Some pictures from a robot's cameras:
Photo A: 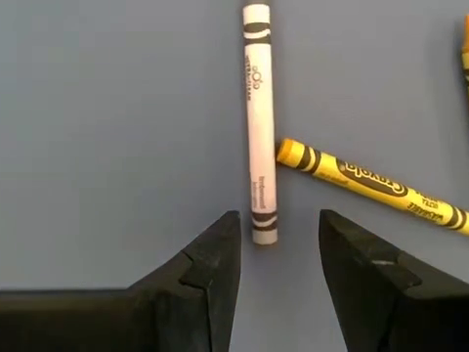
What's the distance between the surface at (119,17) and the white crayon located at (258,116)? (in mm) approximately 54 millimetres
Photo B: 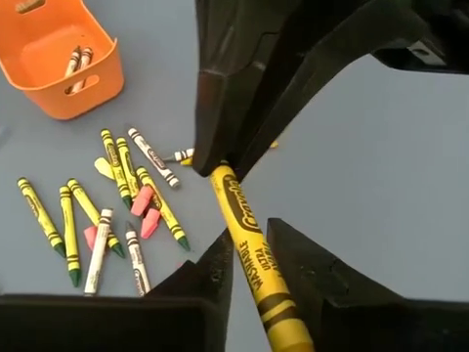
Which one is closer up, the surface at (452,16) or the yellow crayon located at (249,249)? the yellow crayon located at (249,249)
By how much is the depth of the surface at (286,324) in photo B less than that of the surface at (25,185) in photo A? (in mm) 37 millimetres
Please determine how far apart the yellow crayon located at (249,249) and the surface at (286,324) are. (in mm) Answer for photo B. approximately 22 millimetres
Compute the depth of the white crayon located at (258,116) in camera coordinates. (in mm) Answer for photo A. approximately 103 millimetres
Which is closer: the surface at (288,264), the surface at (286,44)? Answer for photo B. the surface at (288,264)
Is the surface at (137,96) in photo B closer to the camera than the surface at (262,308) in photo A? nope
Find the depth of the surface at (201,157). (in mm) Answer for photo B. approximately 116 millimetres
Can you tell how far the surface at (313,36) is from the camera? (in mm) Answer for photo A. approximately 106 millimetres
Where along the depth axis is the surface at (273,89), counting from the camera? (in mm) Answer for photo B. approximately 111 millimetres
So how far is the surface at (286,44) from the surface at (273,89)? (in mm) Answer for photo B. approximately 16 millimetres
